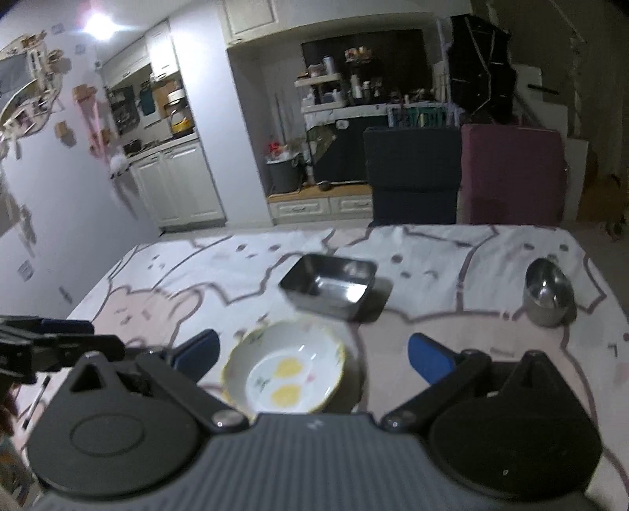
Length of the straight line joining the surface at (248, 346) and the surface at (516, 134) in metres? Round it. 1.9 m
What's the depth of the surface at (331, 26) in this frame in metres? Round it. 1.5 m
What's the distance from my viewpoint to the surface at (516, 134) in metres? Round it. 1.3 m
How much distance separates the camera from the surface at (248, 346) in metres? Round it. 0.4 m
